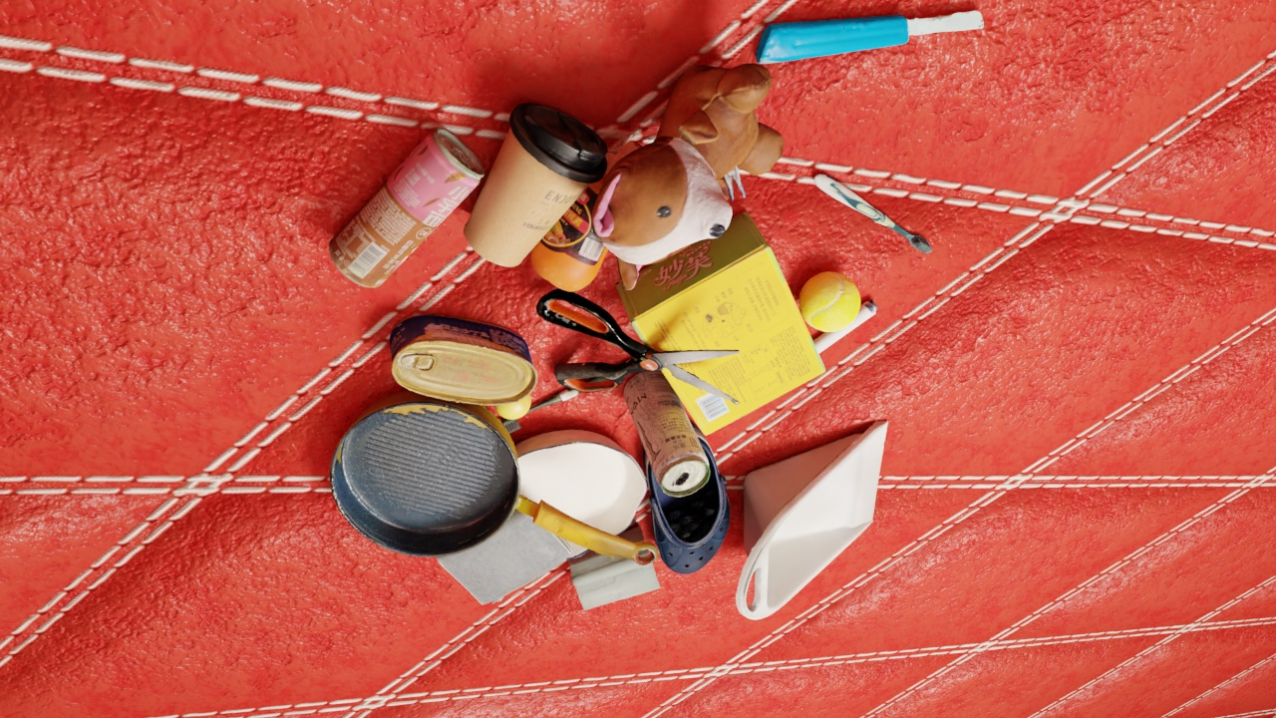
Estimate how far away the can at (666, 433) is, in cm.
99.6
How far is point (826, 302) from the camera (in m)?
0.963
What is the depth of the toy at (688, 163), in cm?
78.4
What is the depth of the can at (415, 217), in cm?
79.3
